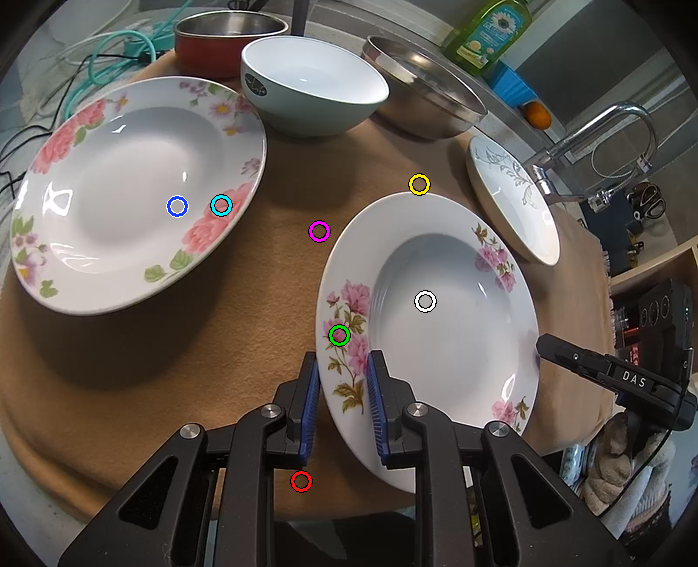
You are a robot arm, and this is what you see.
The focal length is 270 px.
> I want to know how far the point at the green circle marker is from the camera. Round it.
12 centimetres
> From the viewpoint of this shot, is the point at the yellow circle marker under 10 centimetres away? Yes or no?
no
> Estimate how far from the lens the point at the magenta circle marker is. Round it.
17 centimetres
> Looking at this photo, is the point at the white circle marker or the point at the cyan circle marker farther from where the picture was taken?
the point at the white circle marker
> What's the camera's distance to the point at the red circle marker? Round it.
12 centimetres
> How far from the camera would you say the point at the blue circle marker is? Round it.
13 centimetres
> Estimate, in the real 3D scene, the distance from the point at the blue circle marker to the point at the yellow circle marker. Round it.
19 centimetres
